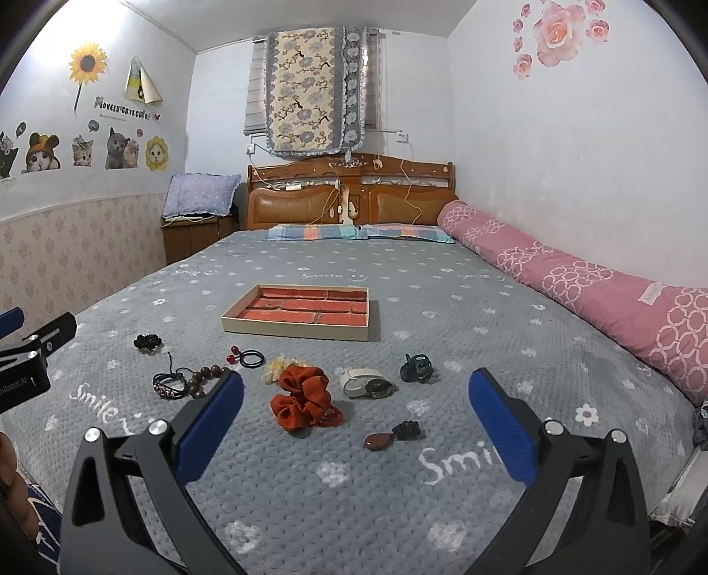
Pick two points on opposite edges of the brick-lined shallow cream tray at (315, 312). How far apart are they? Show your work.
Actual size ≈ 34.7 cm
Edges: (228, 309), (369, 314)
Apparent size = √((369 - 228)² + (314 - 309)²) = 141 px
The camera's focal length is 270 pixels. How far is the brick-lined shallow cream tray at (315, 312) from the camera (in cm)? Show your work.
Distance = focal length · actual size / apparent size = 270 · 34.7 / 141 = 66.4 cm
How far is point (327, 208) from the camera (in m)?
2.084
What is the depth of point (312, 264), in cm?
115.0
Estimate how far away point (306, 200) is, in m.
2.078
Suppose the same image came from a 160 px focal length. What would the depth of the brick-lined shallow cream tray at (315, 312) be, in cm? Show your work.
Distance = focal length · actual size / apparent size = 160 · 34.7 / 141 = 39.4 cm
